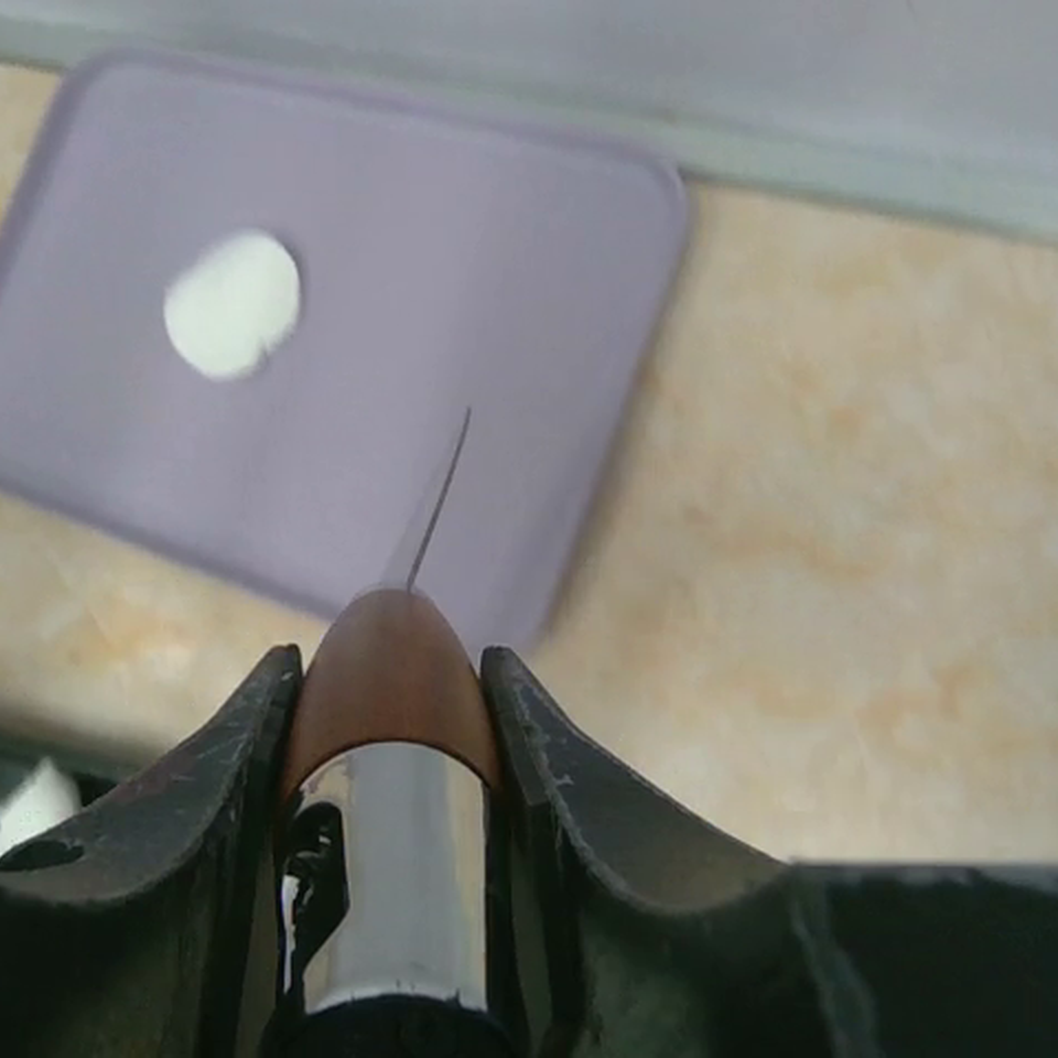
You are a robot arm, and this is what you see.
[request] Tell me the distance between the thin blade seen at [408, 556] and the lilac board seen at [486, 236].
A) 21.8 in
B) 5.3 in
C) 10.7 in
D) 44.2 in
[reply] B
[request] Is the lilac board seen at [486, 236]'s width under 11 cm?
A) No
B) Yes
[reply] A
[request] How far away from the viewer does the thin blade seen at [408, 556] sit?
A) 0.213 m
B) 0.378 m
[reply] B
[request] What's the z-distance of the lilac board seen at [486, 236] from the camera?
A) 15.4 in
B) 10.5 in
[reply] A
